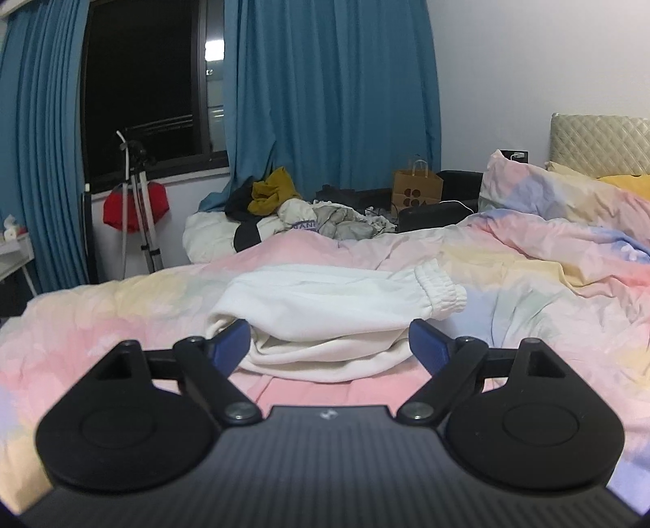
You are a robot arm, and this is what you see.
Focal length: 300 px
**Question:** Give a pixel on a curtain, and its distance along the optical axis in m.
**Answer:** x=333, y=101, 1.5 m

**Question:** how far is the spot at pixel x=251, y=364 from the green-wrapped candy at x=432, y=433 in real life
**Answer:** No green-wrapped candy in view.

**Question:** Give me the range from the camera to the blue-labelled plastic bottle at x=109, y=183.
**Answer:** Not in this picture.

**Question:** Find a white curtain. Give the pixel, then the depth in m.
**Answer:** White curtain not found.

